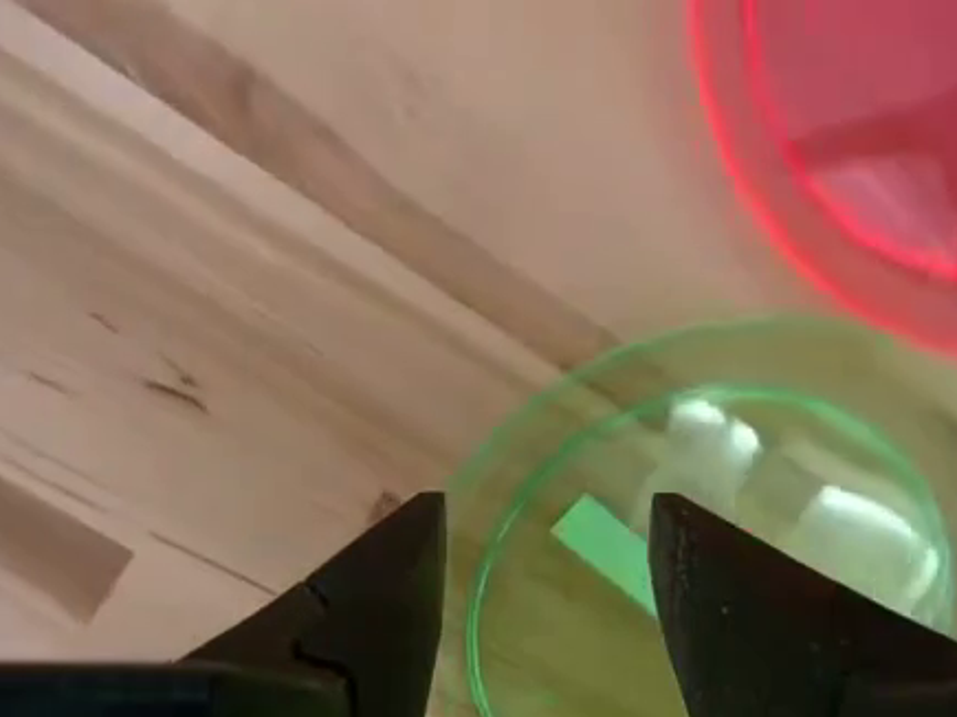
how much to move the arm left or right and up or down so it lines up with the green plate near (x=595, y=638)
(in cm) right by 1.5 cm and down by 5.8 cm
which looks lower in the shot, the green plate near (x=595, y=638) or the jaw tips the green plate near (x=595, y=638)
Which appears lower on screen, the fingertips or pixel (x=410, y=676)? pixel (x=410, y=676)
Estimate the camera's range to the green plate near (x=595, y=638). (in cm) around 17.3 cm
